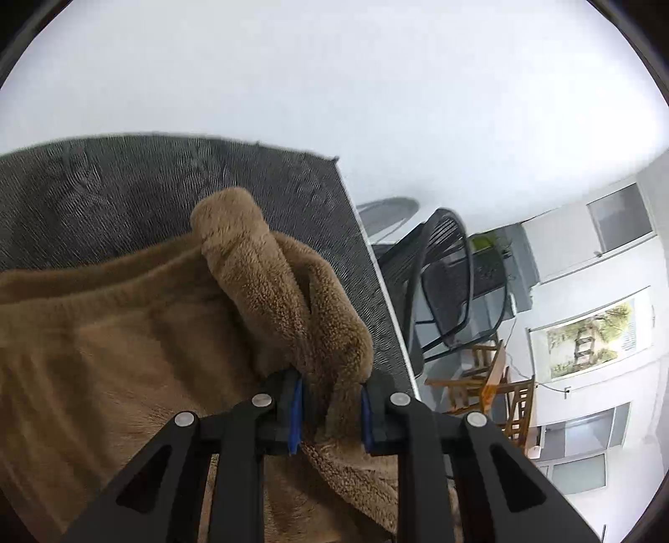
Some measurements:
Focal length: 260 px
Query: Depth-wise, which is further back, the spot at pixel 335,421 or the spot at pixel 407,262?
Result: The spot at pixel 407,262.
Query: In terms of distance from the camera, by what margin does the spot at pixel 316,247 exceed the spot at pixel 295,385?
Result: 0.236 metres.
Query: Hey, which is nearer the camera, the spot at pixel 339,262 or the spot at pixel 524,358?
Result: The spot at pixel 339,262.
